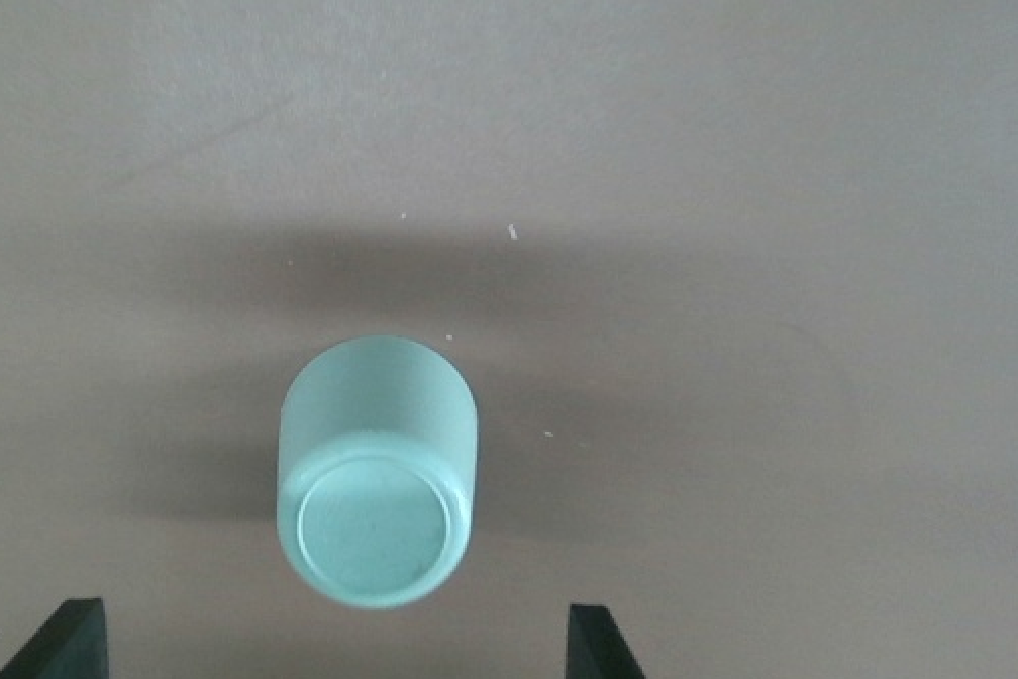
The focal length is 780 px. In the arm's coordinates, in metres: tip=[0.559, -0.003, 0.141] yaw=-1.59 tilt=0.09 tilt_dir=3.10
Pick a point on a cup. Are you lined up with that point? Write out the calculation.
Cup: pixel (378, 473)
Where the gripper would land: (356, 507)
Offset right in the picture ≈ 0.006 m
Offset up in the picture ≈ 0.011 m
Picture right, in the arm's axes = (cos(yaw), sin(yaw)) = (cos(-1.59), sin(-1.59)) = (-0.019, -1.000)
Picture up, in the arm's axes = (-sin(yaw), cos(yaw)) = (1.000, -0.019)
Move = offset right × picture right + offset up × picture up = 0.006 × (-0.019, -1.000) + 0.011 × (1.000, -0.019) = (0.011, -0.006) m
Target = tip + move = (0.559, -0.003) + (0.011, -0.006) = (0.570, -0.009) m
Distance to move = √(0.011² + (-0.006)²) = 0.013 m
Lined up (within 0.02 m)? 0.013 < 0.02, so yes
